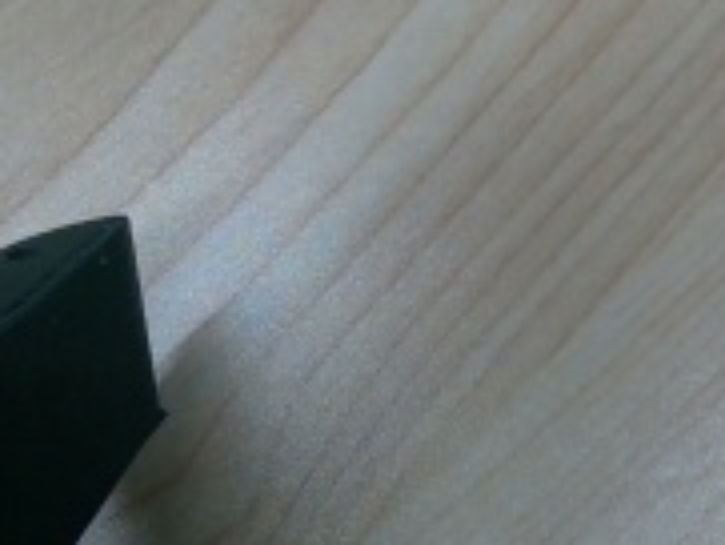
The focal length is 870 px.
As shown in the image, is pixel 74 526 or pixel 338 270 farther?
pixel 338 270

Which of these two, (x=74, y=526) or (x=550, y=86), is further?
(x=550, y=86)

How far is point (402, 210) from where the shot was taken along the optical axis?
10.6 cm

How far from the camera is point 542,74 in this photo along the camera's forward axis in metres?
0.111

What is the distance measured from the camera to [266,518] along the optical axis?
0.312 ft

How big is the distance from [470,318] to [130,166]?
48 millimetres

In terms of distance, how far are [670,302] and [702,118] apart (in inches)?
1.01

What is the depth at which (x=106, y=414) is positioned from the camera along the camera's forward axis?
0.080 m

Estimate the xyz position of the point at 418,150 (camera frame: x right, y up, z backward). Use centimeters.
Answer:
(0.7, 1.5, -10.9)

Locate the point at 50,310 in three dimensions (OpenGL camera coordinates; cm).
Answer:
(-2.4, -0.3, -7.3)

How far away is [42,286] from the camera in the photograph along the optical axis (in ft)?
0.240

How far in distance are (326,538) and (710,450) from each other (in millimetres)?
42

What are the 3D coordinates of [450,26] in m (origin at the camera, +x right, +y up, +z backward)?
(0.012, 0.033, -0.115)

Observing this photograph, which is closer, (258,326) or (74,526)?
(74,526)

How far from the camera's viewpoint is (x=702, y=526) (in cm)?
8.7

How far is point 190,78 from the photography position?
0.387ft

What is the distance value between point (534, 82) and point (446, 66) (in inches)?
0.47

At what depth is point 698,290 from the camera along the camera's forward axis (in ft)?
0.317

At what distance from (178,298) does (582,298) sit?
0.047 metres

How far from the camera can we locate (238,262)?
107 mm

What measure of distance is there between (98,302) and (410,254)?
3.8 centimetres
